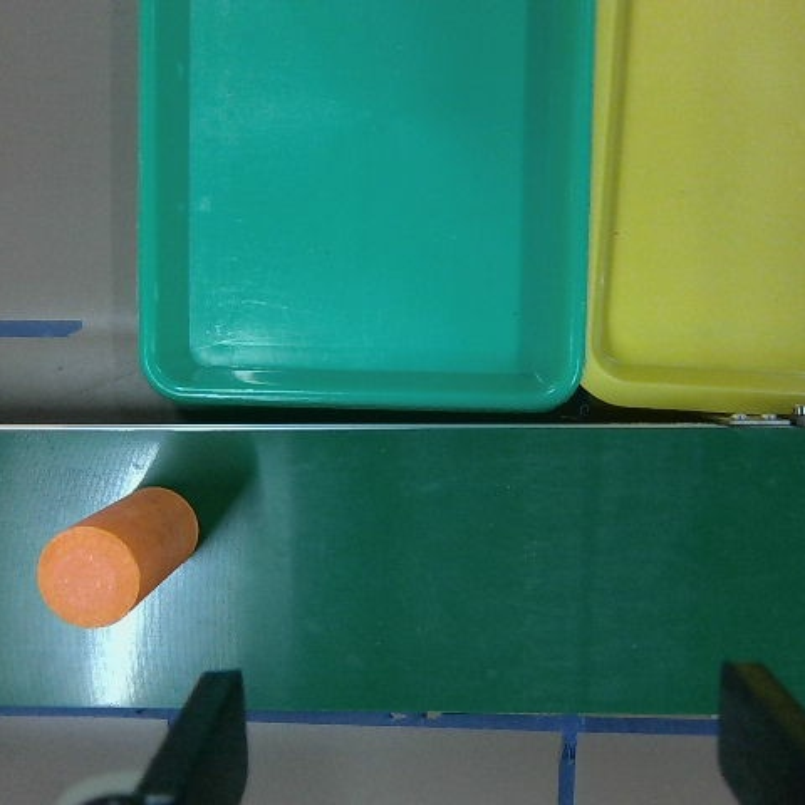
Along the gripper's pointing direction, how far is the fingertip plane from the orange cylinder?
A) 0.17 m B) 0.09 m C) 0.05 m D) 0.03 m
Answer:
A
How much left-right adjustment before the fingers are lined up with the orange cylinder?
A) 0.14 m left B) 0.14 m right
Answer:
A
